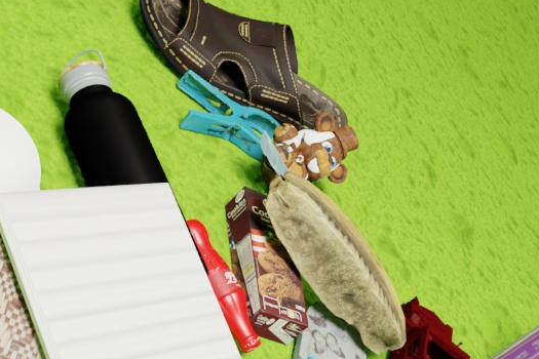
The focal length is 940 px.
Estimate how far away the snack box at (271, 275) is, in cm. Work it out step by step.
Edge pixels: (241, 190), (289, 342)
Real span across the line of sight ≈ 14.2 cm
Span in pixels = √((289 − 241)² + (342 − 190)²) = 159 px
Depth = focal length × real span / span in pixels = 940 × 14.2 / 159 = 83.9 cm
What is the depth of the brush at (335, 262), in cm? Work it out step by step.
Edge pixels: (272, 178), (401, 346)
Real span across the line of sight ≈ 18.9 cm
Span in pixels = √((401 − 272)² + (346 − 178)²) = 212 px
Depth = focal length × real span / span in pixels = 940 × 18.9 / 212 = 83.8 cm
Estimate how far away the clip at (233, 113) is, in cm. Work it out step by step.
Edge pixels: (177, 83), (270, 136)
Real span across the line of sight ≈ 10.9 cm
Span in pixels = √((270 − 177)² + (136 − 83)²) = 107 px
Depth = focal length × real span / span in pixels = 940 × 10.9 / 107 = 95.8 cm
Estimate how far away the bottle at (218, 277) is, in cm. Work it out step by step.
Edge pixels: (198, 220), (253, 350)
Real span across the line of sight ≈ 11.6 cm
Span in pixels = √((253 − 198)² + (350 − 220)²) = 141 px
Depth = focal length × real span / span in pixels = 940 × 11.6 / 141 = 77.3 cm
